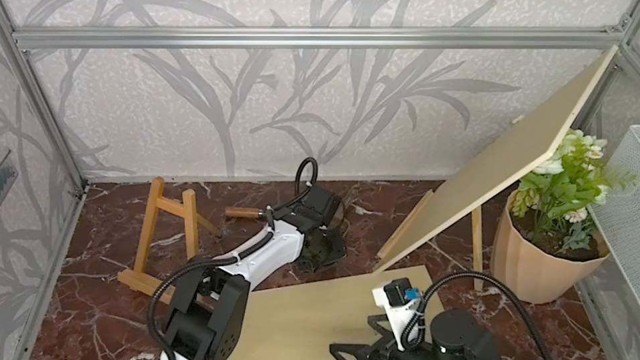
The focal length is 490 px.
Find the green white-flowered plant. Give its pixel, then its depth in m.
(563, 194), 0.840 m
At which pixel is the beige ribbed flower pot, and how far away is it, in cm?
(537, 257), 86.9 cm
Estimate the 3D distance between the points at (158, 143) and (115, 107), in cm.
13.2
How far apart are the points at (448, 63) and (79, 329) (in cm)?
93.1
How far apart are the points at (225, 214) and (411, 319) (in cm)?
60.8
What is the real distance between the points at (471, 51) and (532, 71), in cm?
15.1
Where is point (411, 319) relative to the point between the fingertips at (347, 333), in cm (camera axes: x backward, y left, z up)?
10.0, -7.4, 4.1
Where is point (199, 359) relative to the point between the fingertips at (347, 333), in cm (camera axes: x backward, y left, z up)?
11.4, 20.7, -0.9
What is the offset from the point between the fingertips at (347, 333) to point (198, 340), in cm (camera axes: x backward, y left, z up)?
10.9, 20.9, 1.5
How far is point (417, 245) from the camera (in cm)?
82.6
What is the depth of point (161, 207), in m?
0.906
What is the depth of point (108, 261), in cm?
108.0
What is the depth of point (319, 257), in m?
0.940
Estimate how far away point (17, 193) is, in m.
1.024
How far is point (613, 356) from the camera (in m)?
0.970
